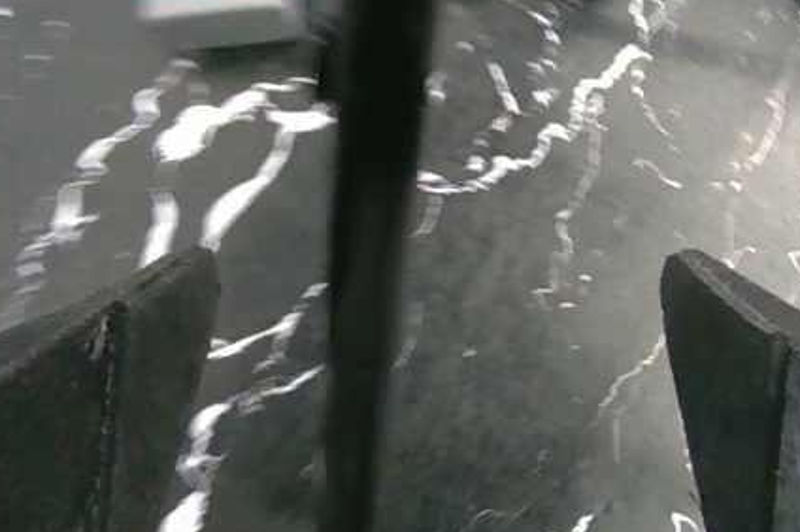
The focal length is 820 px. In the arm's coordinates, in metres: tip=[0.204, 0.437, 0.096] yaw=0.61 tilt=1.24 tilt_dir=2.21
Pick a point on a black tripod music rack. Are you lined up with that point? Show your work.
Black tripod music rack: at (385, 85)
Going straight down, the gripper lands at: (435, 267)
Offset right in the picture: about 0.003 m
Offset up in the picture: about 0.005 m
Picture right, in the arm's axes = (cos(yaw), sin(yaw)) = (cos(0.61), sin(0.61)) = (0.820, 0.573)
Picture up, in the arm's axes = (-sin(yaw), cos(yaw)) = (-0.573, 0.820)
Move = offset right * picture right + offset up * picture up = 0.003 * (0.820, 0.573) + 0.005 * (-0.573, 0.820) = (0.000, 0.006) m
New position = tip + move = (0.204, 0.437) + (0.000, 0.006) = (0.204, 0.443) m
Length of the move = sqrt(0.000^2 + 0.006^2) = 0.006 m
Lined up (within 0.02 m)? 0.006 < 0.02, so yes
